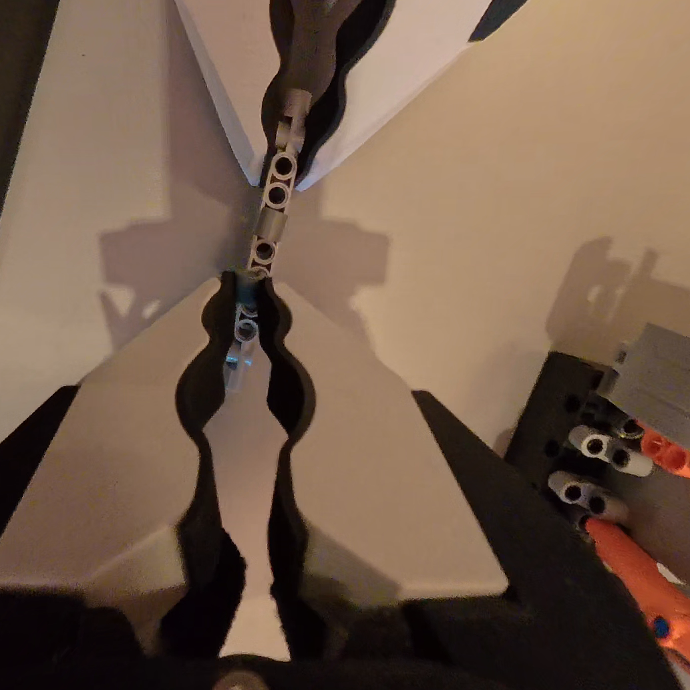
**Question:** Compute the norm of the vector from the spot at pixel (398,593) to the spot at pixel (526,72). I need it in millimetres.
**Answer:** 163 mm.

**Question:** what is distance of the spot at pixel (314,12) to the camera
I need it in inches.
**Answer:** 6.3 in.

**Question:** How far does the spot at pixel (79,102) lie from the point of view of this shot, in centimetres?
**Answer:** 15.3 cm.

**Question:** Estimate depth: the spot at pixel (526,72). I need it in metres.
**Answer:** 0.175 m.

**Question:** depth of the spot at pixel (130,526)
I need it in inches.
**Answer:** 2.6 in.

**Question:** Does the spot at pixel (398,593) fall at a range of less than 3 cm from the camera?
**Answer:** No.

